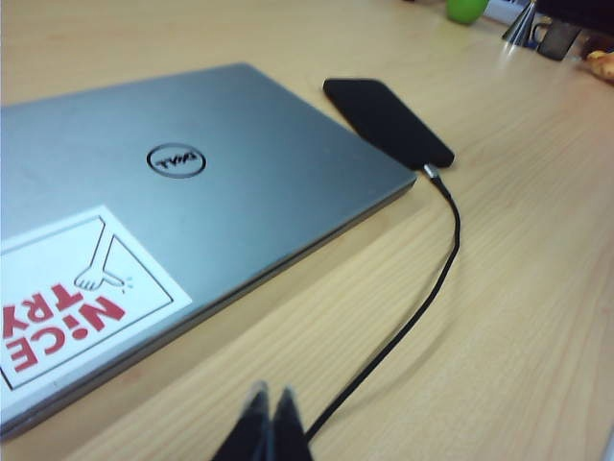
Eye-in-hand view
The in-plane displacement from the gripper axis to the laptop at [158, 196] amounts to 9 cm left and 4 cm down.
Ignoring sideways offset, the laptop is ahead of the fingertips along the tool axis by 19 cm.
